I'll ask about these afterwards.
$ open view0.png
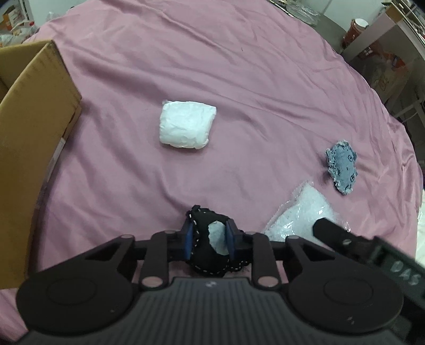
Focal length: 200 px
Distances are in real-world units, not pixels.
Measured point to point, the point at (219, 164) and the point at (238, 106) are 7cm apart.
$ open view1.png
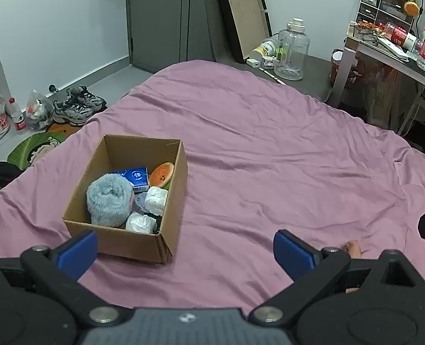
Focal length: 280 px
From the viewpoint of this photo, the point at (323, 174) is 58cm away.
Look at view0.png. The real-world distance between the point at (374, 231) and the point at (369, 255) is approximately 20cm.
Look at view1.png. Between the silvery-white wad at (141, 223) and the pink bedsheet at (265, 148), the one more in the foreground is the silvery-white wad.
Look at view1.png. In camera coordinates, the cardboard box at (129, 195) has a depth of 43cm.
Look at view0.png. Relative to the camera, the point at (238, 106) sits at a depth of 19cm.
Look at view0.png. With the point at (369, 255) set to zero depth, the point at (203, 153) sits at 9cm.
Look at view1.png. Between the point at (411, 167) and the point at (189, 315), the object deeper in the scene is the point at (411, 167).
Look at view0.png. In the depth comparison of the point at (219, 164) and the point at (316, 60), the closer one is the point at (219, 164).
